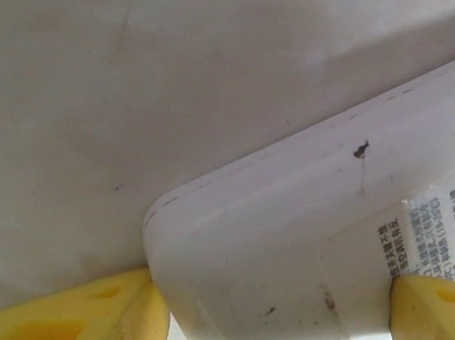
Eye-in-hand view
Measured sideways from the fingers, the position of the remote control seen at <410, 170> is 2.2cm to the right.
